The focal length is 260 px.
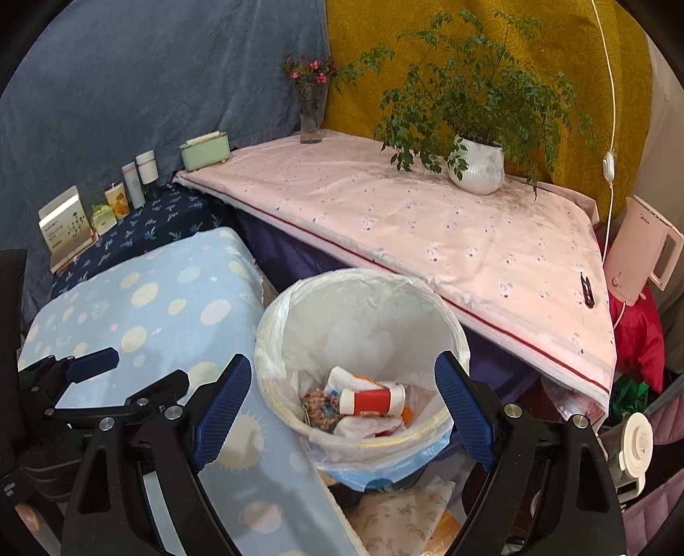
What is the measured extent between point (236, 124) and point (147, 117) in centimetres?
41.5

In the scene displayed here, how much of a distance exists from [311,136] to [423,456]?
1.176 m

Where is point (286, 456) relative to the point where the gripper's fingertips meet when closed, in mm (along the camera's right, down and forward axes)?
(-56, 124, 83)

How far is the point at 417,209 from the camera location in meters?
0.511

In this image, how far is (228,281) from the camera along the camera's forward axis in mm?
400

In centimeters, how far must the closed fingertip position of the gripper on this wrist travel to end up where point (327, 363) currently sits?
34.2

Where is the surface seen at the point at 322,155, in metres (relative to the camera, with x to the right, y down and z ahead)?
(-0.074, -0.460, 0.844)

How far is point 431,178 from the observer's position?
658 millimetres

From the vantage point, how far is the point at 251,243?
923 millimetres

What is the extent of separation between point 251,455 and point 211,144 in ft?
3.229

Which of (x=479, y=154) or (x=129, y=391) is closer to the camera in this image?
(x=129, y=391)

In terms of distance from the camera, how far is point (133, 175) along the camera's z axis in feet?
2.362

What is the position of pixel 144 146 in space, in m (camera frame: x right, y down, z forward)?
(-0.791, -0.562, 0.714)

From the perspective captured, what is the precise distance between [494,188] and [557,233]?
0.200 m

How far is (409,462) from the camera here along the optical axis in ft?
0.865

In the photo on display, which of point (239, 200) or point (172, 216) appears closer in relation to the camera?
point (239, 200)

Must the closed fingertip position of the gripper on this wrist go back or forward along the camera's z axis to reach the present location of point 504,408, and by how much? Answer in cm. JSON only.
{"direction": "back", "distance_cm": 6.0}

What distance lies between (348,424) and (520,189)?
0.801 metres

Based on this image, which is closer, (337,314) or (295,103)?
(337,314)

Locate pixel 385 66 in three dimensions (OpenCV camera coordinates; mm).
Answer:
(156, -823, 720)

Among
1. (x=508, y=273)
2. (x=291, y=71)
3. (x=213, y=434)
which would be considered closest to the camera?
(x=213, y=434)

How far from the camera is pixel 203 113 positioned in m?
0.809

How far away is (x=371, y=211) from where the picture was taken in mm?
503

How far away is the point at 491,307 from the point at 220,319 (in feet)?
1.189

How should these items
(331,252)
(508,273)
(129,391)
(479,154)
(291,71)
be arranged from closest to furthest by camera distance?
1. (129,391)
2. (508,273)
3. (331,252)
4. (479,154)
5. (291,71)

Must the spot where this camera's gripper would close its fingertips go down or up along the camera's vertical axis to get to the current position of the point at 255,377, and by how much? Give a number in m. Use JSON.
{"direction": "down", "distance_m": 0.063}

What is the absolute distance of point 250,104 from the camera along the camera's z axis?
0.918 metres
